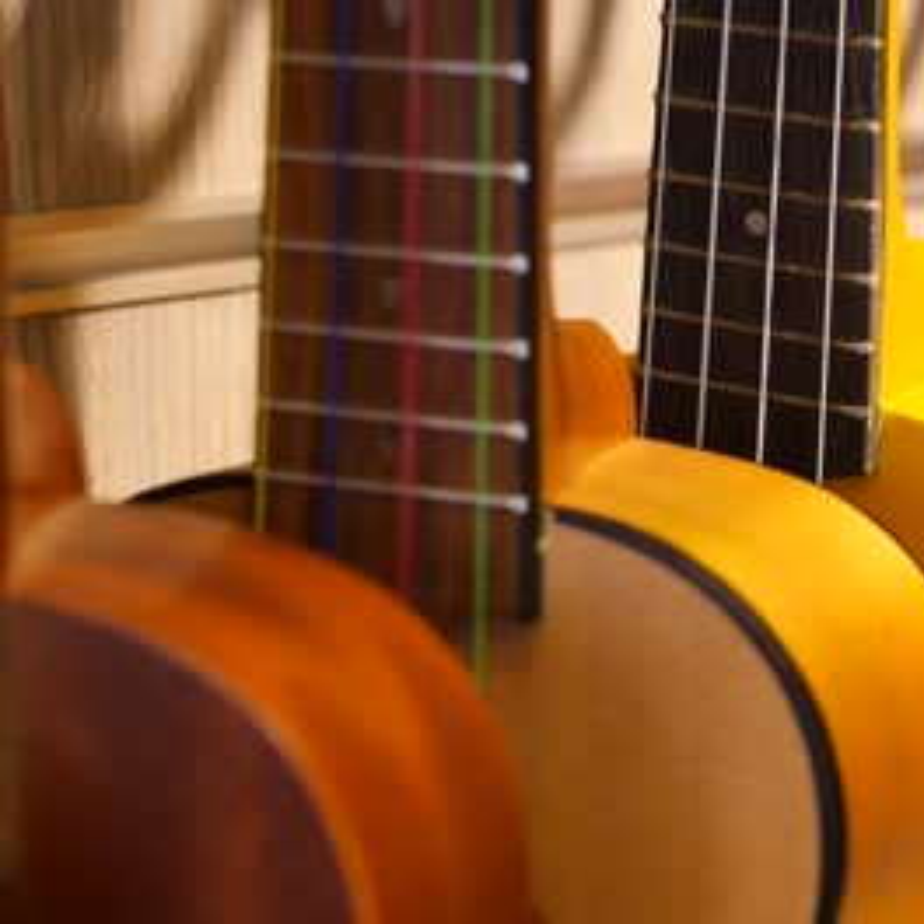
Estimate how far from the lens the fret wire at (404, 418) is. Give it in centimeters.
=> 66.0 centimeters
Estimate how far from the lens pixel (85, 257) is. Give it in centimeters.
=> 74.1 centimeters
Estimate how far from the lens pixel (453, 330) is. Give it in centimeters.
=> 65.4 centimeters
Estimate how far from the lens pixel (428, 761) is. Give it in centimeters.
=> 61.5 centimeters
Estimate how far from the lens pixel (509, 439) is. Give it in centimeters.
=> 65.8 centimeters
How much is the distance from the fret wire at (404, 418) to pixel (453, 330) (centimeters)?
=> 1.8 centimeters
